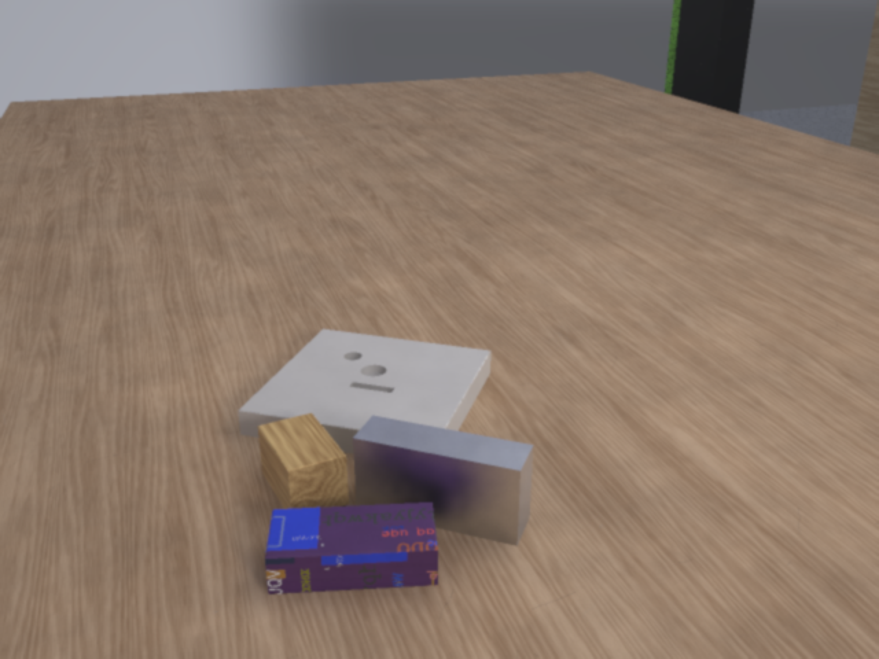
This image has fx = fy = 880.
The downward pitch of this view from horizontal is 24 degrees.
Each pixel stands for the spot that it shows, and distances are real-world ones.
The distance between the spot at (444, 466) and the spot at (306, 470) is 0.063 m.
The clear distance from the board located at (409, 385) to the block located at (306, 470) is 0.011 m.
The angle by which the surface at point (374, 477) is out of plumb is 0 degrees.
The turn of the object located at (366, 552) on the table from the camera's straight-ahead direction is 86 degrees.
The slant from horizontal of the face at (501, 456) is 0 degrees.
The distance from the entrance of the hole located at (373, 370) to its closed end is 0.005 m.
